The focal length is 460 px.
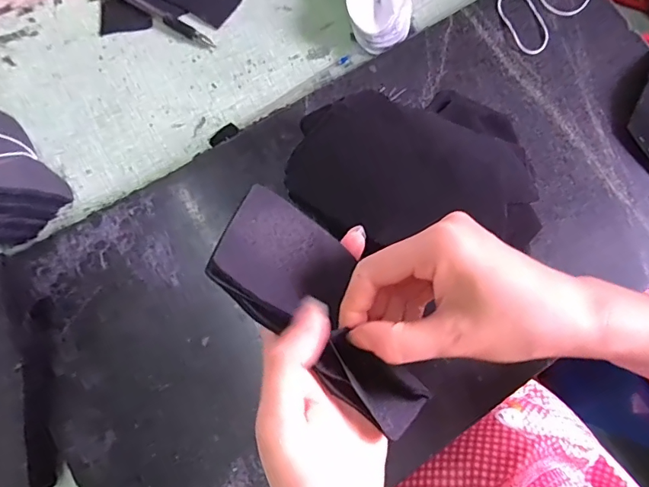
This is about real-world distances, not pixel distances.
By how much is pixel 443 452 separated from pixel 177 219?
29.5 cm

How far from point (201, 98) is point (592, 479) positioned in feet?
1.684

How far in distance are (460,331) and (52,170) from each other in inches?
14.72

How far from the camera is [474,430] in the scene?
15.56 inches

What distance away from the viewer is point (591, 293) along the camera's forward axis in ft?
0.724

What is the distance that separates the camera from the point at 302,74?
436 mm

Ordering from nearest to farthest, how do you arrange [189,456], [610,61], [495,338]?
[495,338]
[189,456]
[610,61]

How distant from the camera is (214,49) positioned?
17.57 inches

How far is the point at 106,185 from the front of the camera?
42.0 centimetres

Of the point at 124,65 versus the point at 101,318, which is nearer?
the point at 101,318

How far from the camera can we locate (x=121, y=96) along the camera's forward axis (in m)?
0.441

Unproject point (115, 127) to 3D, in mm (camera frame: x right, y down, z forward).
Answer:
(-182, -104, 433)

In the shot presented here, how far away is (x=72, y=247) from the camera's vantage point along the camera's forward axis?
0.378m

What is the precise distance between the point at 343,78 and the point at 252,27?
0.115 meters

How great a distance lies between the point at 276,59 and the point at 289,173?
166 millimetres

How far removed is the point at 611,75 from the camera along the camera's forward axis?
0.391 meters

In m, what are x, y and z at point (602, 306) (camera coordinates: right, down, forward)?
(0.141, 0.032, 0.215)

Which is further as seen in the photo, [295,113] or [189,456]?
[295,113]

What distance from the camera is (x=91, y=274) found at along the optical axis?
14.72 inches

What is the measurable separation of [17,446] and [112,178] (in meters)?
0.211

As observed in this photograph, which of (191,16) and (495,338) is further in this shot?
(191,16)

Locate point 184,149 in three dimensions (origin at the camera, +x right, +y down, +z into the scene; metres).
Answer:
(-0.120, -0.083, 0.423)

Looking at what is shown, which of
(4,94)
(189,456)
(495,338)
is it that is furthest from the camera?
(4,94)
